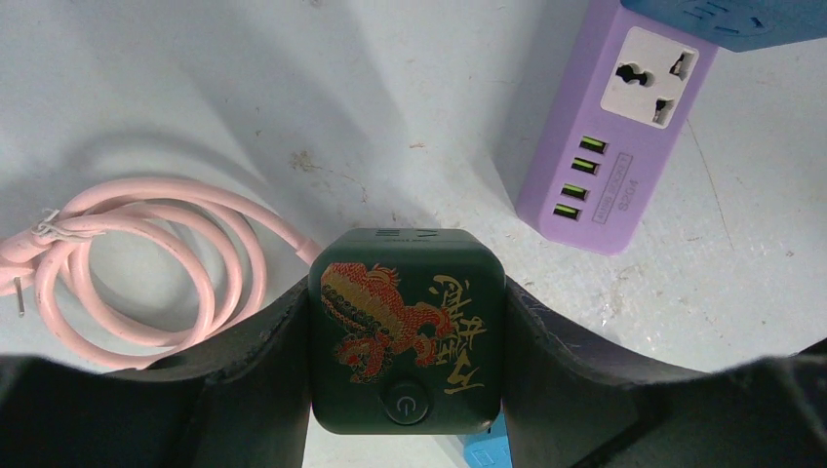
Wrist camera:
If the purple power strip at (593, 224) is the target, which direction of camera turn would worsen the aim, left or right?
A) left
B) right
A
Scanning this photo from bottom to top, which of the purple power strip at (593, 224) or the small round button at (406, 395) do you reach last?
A) the small round button
B) the purple power strip
B
Which side of the purple power strip at (593, 224) would you tap to send it toward the middle of the picture, right or left?
A) left
B) right
B
Imagine walking toward the camera from a point far beyond both objects along its line of sight. Which would you reach second, the small round button at (406, 395) or the purple power strip at (593, 224)?
A) the small round button
B) the purple power strip
A
Moving your eyes upward from the bottom of the picture, which do you hit first: the small round button at (406, 395) or the purple power strip at (593, 224)?
A) the small round button
B) the purple power strip
A
Does the small round button at (406, 395) miss out on being the more distant of it and the purple power strip at (593, 224) from the lens?
A) yes
B) no
A
